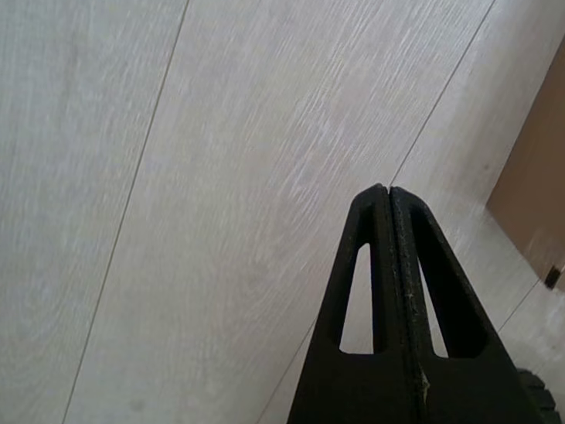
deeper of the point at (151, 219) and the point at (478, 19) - The point at (151, 219).
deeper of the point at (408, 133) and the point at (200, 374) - The point at (200, 374).
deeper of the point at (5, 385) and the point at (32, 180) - The point at (5, 385).
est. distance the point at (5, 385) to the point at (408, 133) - 16.6 inches.
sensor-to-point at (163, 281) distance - 16.8 inches.
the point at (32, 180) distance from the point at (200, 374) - 9.0 inches.
